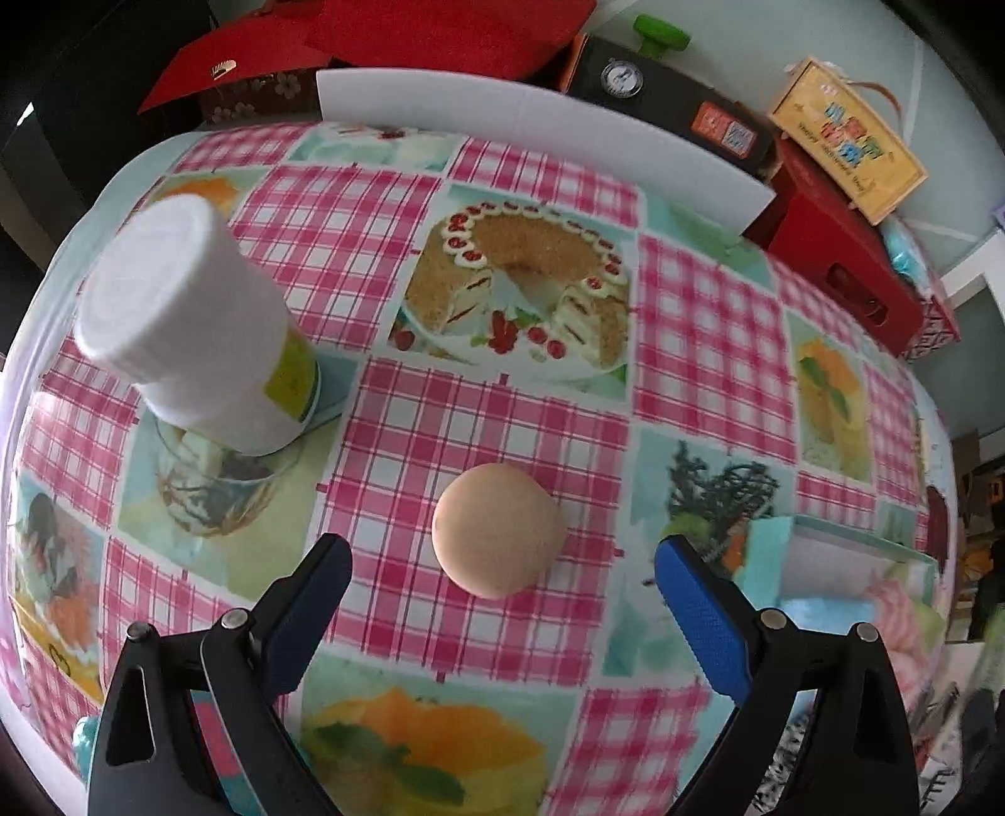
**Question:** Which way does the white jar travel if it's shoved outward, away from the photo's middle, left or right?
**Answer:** left

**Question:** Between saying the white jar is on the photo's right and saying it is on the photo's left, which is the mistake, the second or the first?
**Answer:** the first

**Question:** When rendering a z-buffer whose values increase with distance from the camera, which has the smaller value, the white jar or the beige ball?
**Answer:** the white jar

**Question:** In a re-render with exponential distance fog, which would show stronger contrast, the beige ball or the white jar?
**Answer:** the white jar

